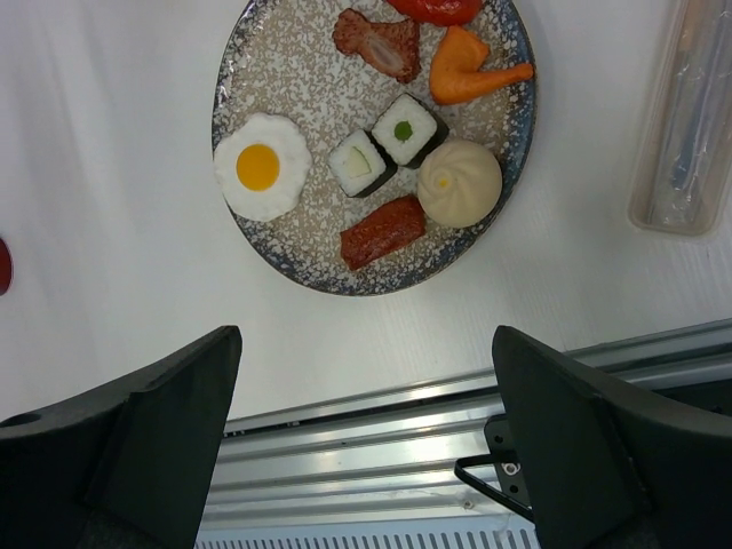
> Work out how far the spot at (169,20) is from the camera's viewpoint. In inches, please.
around 17 in
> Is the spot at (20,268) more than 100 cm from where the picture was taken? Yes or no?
no
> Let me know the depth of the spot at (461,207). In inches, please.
around 12 in
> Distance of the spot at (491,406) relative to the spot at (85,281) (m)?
around 0.47 m
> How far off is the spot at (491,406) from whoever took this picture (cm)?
around 35 cm
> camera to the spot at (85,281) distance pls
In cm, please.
around 52 cm
